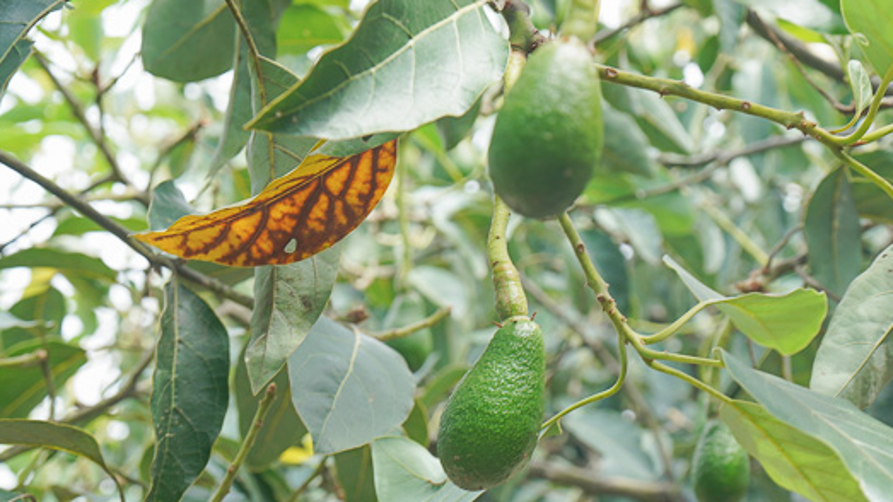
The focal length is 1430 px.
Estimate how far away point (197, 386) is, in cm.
80.2
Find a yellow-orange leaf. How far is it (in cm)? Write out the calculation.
Position in the image: (285, 212)
Opposite edges: (163, 250), (391, 175)
Span in the image = √((391 − 163)² + (250 − 175)²) = 240 px
Actual span ≈ 11.5 cm
Distance = focal length × actual span ÷ span in the image = 1430 × 11.5 ÷ 240 = 68.5 cm
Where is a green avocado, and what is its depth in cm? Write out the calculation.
Position in the image: (548, 132)
Opposite edges: (528, 215), (571, 40)
Span in the image = √((571 − 528)² + (215 − 40)²) = 180 px
Actual span ≈ 7.0 cm
Distance = focal length × actual span ÷ span in the image = 1430 × 7.0 ÷ 180 = 55.6 cm
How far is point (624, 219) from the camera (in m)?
1.532
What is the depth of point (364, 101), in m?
0.573
